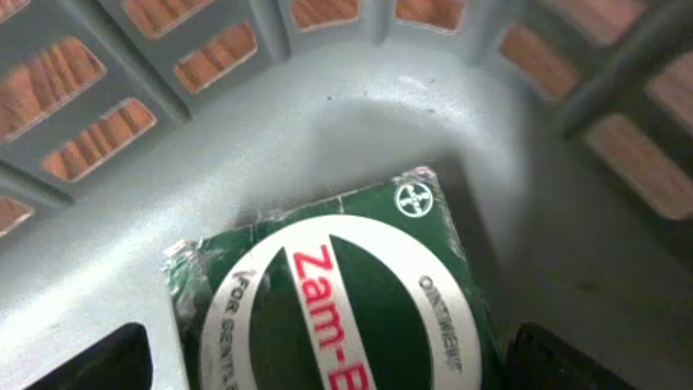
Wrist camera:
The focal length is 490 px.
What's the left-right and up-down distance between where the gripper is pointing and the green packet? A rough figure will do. Right 2 millimetres, up 8 millimetres
